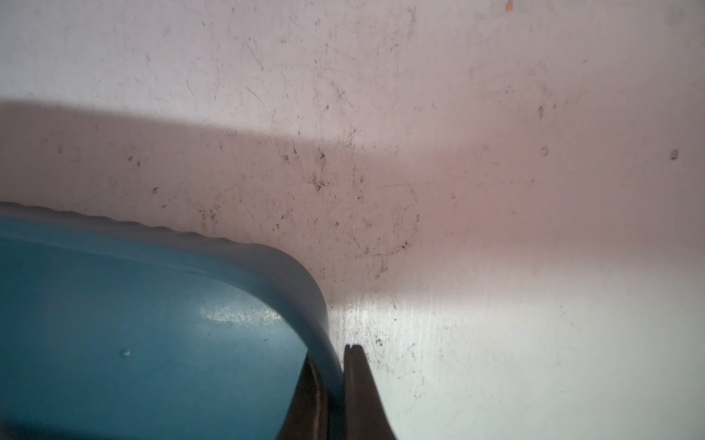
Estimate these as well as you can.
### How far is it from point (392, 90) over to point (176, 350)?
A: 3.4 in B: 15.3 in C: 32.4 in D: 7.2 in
D

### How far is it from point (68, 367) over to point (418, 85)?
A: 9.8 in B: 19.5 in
A

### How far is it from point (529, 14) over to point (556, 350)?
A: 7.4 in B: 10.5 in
A

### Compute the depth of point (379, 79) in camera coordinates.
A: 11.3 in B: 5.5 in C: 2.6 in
B

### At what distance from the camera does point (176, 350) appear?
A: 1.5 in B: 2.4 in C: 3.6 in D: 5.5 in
D

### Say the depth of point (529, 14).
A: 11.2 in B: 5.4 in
B

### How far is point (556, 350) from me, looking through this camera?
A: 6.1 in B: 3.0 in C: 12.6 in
A

